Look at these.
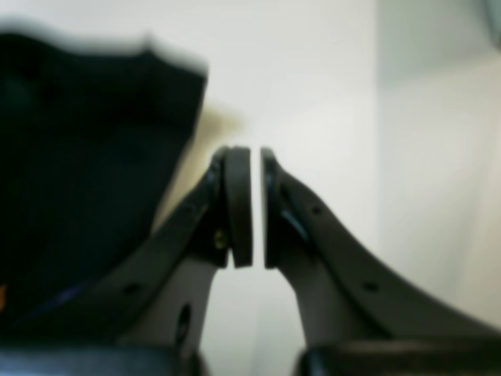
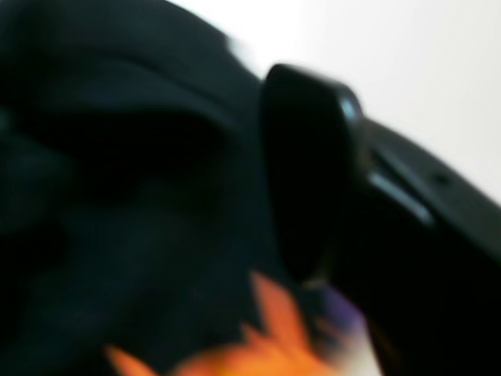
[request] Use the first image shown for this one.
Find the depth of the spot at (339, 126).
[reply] I'd estimate 234 millimetres.
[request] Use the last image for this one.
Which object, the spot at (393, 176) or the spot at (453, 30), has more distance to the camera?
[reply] I think the spot at (453, 30).
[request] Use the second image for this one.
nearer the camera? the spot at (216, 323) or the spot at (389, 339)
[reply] That would be the spot at (389, 339).
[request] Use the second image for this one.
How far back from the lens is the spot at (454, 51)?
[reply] Maybe 276 millimetres.
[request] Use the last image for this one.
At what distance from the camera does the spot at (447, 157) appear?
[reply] 261 millimetres, roughly.
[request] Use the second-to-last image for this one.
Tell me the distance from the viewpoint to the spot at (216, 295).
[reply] It's about 188 millimetres away.
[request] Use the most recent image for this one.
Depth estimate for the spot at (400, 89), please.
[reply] Somewhere near 263 millimetres.
